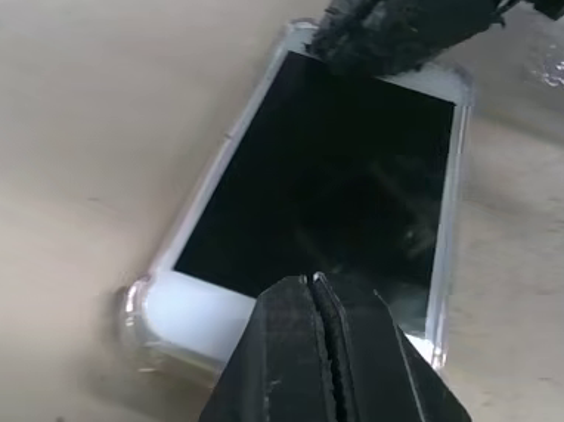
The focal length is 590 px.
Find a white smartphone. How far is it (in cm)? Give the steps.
Pixel: (334, 176)
Edges: (197, 191), (454, 217)
Size in pixels = √((454 − 197)² + (217 − 191)²) = 258 px
True size ≈ 5.8 cm
Distance from the camera = focal length × true size ÷ size in pixels = 590 × 5.8 ÷ 258 = 13.3 cm
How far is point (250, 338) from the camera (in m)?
0.075
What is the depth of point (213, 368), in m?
0.099
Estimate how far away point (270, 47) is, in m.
0.161
